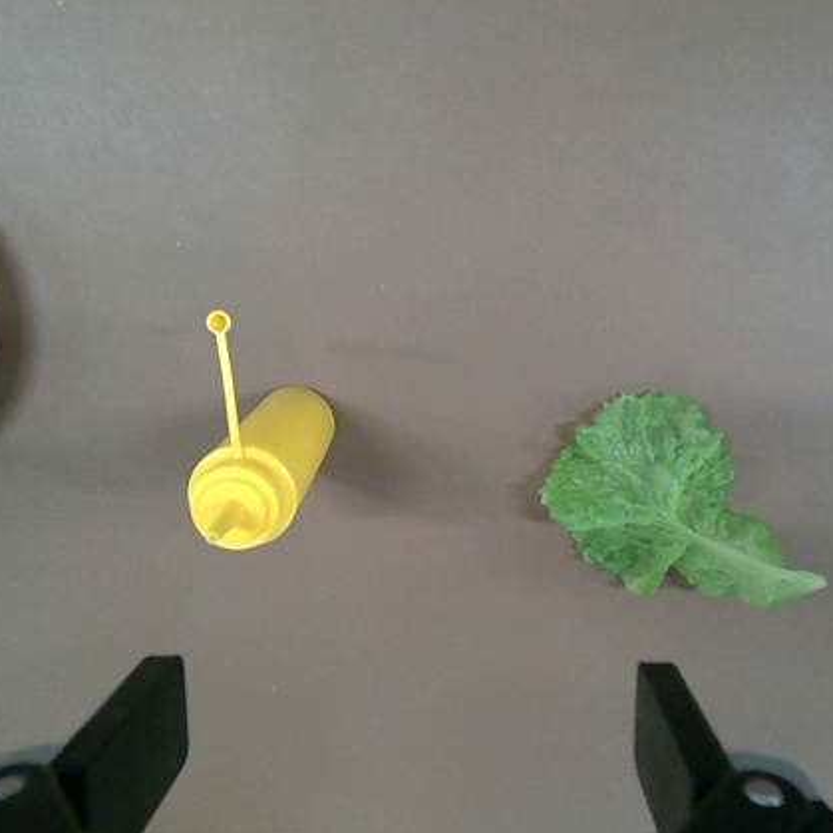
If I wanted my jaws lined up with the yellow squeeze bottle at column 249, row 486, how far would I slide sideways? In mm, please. left: 79 mm
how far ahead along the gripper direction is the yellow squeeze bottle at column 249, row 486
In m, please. 0.160 m
